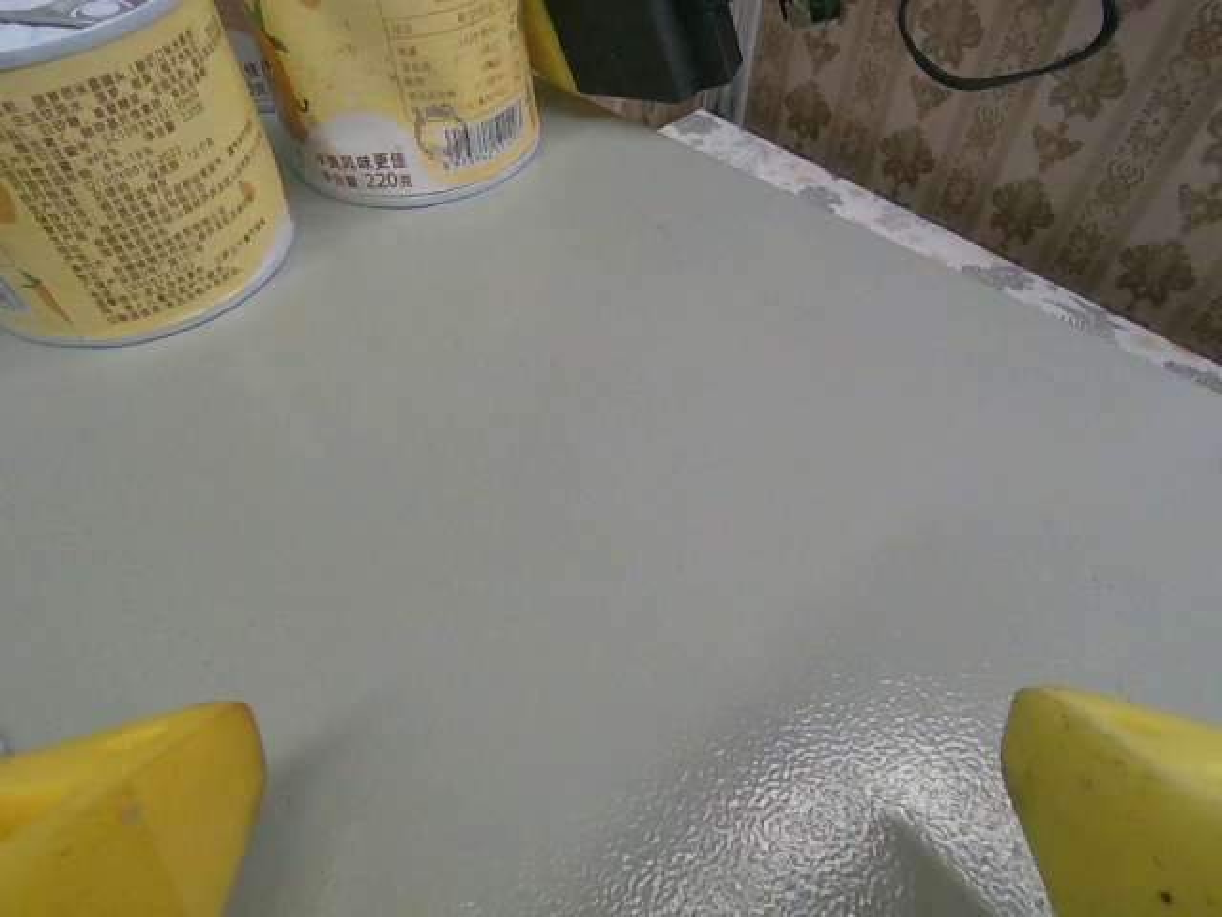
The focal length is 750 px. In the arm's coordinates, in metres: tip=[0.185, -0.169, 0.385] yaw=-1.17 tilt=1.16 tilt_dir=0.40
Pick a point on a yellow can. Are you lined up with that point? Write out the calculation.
Yellow can: at (405, 96)
Where the gripper would land if lowered straight down: (629, 785)
Error right in the picture ≈ -0.054 m
Error up in the picture ≈ 0.152 m
Picture right, in the arm's axes = (cos(yaw), sin(yaw)) = (cos(-1.17), sin(-1.17)) = (0.390, -0.921)
Picture up, in the arm's axes = (-sin(yaw), cos(yaw)) = (0.921, 0.390)
Move = error right × picture right + error up × picture up = -0.054 × (0.390, -0.921) + 0.152 × (0.921, 0.390) = (0.119, 0.109) m
Target = tip + move = (0.185, -0.169) + (0.119, 0.109) = (0.304, -0.060) m
Distance to move = √(0.119² + 0.109²) = 0.161 m
Lined up (within 0.02 m)? 0.161 ≥ 0.02, so no
